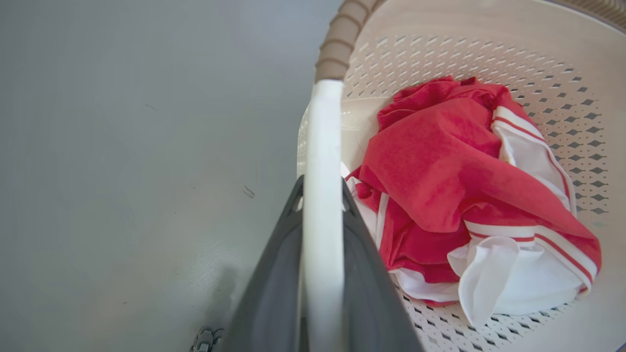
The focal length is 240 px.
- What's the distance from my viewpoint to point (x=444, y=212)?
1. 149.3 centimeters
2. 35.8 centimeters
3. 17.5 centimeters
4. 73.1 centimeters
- 3. 17.5 centimeters
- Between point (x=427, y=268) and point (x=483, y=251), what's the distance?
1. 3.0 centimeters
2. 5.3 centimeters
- 2. 5.3 centimeters
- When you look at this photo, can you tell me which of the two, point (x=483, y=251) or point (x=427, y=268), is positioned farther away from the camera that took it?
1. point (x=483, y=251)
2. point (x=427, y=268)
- 2. point (x=427, y=268)
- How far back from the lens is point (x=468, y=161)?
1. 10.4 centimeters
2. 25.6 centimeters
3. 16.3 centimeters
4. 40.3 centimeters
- 3. 16.3 centimeters
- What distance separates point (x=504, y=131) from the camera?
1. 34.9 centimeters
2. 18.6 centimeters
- 2. 18.6 centimeters
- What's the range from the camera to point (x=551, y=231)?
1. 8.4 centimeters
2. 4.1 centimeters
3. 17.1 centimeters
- 3. 17.1 centimeters
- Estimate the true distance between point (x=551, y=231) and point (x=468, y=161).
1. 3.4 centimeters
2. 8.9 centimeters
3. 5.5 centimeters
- 2. 8.9 centimeters
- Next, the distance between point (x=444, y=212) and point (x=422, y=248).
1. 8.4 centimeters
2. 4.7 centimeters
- 2. 4.7 centimeters
